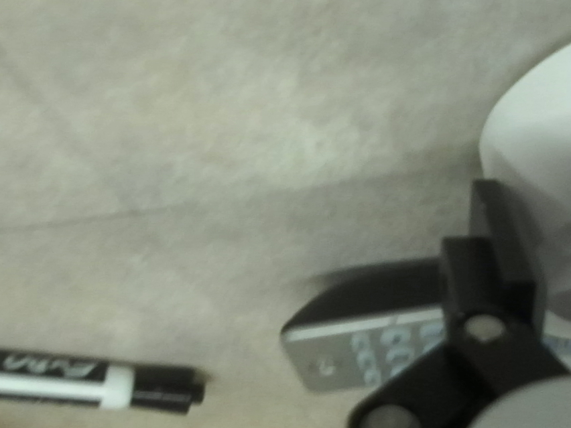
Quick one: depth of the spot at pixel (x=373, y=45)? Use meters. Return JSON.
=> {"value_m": 0.159}
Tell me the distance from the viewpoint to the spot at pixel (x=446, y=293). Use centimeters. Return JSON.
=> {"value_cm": 13.7}
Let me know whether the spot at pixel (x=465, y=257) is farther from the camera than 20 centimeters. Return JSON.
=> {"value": false}
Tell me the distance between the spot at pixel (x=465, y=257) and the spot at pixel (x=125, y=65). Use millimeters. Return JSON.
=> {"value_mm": 87}
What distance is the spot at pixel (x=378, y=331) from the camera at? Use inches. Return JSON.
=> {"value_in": 8.6}
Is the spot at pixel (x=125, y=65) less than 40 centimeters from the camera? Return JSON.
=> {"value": true}
